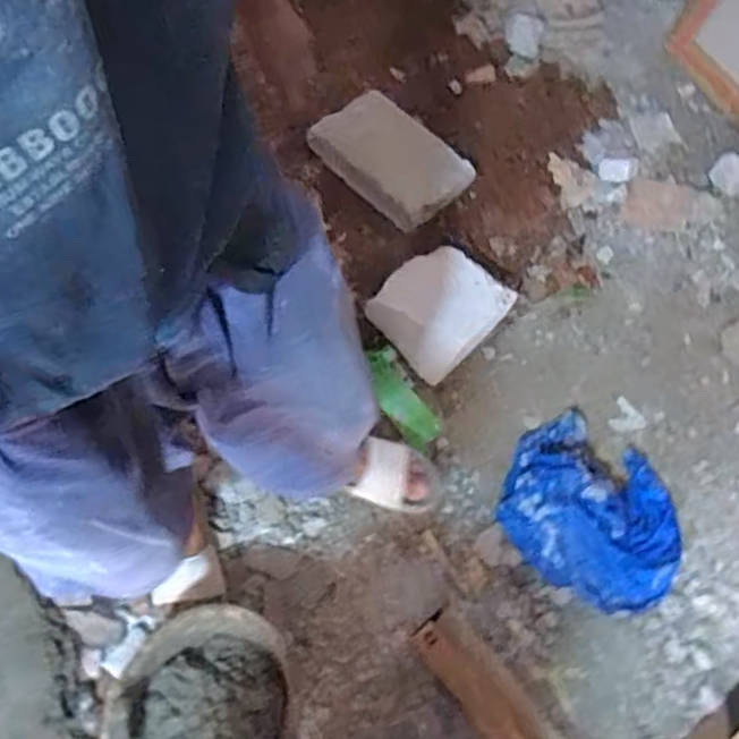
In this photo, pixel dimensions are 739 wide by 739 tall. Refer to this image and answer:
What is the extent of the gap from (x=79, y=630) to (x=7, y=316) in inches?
39.76

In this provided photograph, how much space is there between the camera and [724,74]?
1.77m

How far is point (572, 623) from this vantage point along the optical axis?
1238 mm

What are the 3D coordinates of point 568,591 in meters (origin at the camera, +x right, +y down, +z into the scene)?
(0.337, 0.375, 1.201)

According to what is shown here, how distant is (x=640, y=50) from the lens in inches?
72.81

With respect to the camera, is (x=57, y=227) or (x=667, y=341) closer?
(x=57, y=227)

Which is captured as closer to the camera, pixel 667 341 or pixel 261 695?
pixel 261 695

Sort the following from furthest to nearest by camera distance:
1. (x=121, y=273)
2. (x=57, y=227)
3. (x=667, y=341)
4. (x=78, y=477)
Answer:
(x=667, y=341)
(x=78, y=477)
(x=121, y=273)
(x=57, y=227)

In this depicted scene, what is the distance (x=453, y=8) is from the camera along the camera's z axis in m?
1.85

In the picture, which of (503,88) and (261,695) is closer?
(261,695)

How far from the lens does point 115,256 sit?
29.0 centimetres

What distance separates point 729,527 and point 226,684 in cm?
93.1

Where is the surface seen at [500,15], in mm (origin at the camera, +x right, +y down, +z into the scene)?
(339, -916, 1834)

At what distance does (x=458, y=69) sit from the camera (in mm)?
1737

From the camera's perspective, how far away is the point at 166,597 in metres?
1.12

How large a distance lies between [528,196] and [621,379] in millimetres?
471

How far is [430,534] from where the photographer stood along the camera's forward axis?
1258 millimetres

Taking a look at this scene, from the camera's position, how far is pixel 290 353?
2.182ft

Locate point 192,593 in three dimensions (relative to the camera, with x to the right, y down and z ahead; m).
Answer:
(-0.298, 0.377, 1.193)

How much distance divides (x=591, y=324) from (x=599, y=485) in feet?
1.27

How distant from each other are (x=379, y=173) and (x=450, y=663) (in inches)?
37.49

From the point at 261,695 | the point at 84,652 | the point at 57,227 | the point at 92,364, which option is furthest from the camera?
the point at 84,652

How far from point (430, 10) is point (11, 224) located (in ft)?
6.05
